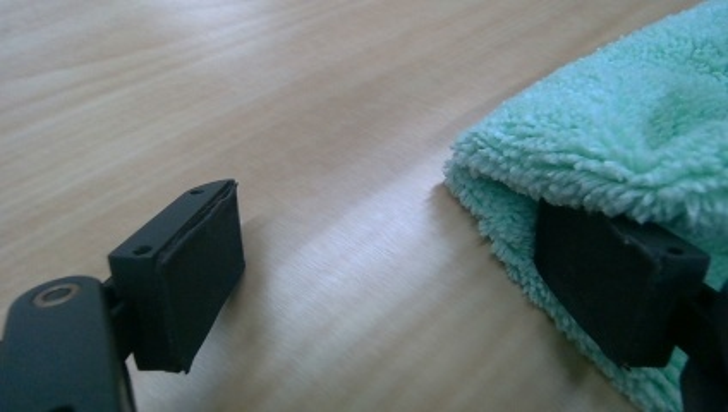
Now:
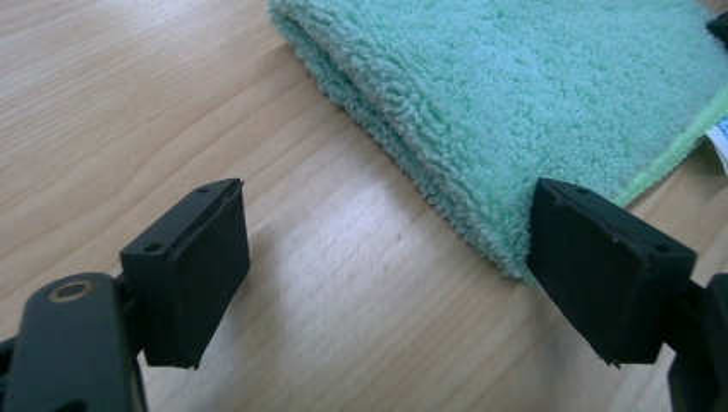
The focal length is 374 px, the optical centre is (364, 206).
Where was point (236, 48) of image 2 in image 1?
[365, 132]
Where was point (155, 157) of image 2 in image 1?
[276, 272]
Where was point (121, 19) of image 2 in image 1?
[229, 81]
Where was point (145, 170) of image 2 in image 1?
[264, 290]
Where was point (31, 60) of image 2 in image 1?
[130, 127]
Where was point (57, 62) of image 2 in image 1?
[159, 132]
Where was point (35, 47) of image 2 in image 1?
[134, 110]
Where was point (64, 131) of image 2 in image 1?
hidden
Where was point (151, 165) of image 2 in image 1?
[272, 284]
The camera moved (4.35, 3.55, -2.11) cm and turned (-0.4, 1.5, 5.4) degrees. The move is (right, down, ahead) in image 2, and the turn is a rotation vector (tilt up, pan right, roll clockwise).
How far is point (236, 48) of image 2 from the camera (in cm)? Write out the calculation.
In image 1: (365, 132)
Lens distortion: small
Corrected for the turn = (365, 132) rotated by (0.4, -1.5, -5.4) degrees = (348, 130)
Parallax in x = 348 - 236 = 112 px
Pixels from centre = 348 - 364 = -16 px
Depth = (focal length * move right - pixels from centre * move ahead) / parallax = (374 * 4.35 - (-16) * (-2.11)) / 112 = (1626.9 - 33.76) / 112 = 1593.14 / 112 = 14.2 cm
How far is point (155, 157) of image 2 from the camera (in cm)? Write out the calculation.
In image 1: (276, 272)
Lens distortion: small
Corrected for the turn = (276, 272) rotated by (0.4, -1.5, -5.4) degrees = (272, 278)
Parallax in y = 278 - 157 = 121 px
Pixels from centre = 278 - 206 = 72 px
Depth = (focal length * move down - pixels from centre * move ahead) / parallax = (374 * 3.55 - 72 * (-2.11)) / 121 = (1327.7 - (-151.92)) / 121 = 1479.62 / 121 = 12.2 cm
